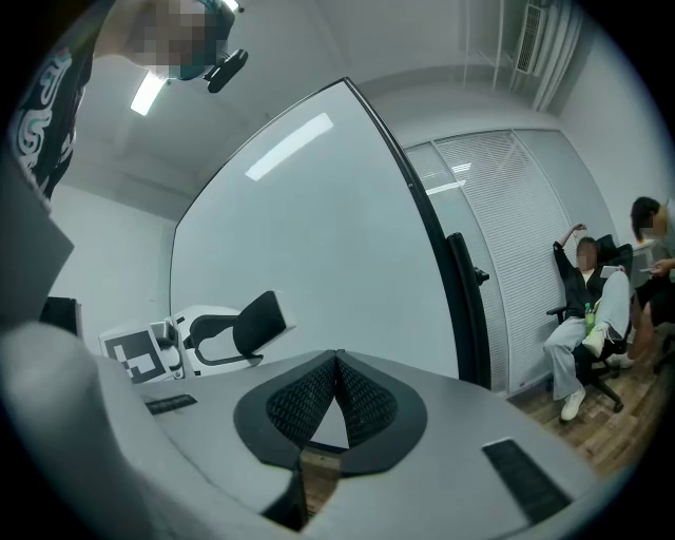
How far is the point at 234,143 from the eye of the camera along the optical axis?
1.685 m

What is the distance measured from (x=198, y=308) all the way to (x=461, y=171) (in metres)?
1.818

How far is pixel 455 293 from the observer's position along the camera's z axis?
0.536ft

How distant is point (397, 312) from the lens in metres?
0.191

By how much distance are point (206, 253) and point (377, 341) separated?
0.556 m

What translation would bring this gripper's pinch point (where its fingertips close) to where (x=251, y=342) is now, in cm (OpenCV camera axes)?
(-10.2, 4.0, 7.0)

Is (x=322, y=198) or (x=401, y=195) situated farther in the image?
(x=322, y=198)

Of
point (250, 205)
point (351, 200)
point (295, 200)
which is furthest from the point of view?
point (250, 205)

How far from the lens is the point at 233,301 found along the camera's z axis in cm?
33.0

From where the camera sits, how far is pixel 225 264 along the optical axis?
1.199 feet

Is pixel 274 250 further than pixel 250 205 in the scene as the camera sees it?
No

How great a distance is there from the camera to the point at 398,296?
194 mm

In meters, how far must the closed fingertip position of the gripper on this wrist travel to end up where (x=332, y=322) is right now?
0.121

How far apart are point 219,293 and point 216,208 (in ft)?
0.996

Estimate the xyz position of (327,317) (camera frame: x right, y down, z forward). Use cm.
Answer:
(-1.5, 7.3, 22.9)

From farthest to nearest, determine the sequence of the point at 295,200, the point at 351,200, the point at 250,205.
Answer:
1. the point at 250,205
2. the point at 295,200
3. the point at 351,200

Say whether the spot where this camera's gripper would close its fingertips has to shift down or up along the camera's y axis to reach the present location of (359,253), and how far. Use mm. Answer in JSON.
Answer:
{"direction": "up", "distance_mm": 74}

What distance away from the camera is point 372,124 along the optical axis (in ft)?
0.797

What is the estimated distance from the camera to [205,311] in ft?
0.619

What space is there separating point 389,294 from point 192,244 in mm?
745

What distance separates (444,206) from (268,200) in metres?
1.325

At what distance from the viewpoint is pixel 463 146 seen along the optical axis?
107.3 centimetres

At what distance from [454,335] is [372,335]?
4.01 inches

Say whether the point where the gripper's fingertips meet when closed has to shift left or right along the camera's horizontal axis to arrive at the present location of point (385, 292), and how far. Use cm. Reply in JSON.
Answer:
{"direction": "right", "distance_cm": 6.9}

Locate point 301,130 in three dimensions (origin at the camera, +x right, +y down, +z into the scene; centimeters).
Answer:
(-9.4, -35.4, 32.6)

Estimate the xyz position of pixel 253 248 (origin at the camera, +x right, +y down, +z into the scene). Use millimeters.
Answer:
(-182, -44, 320)
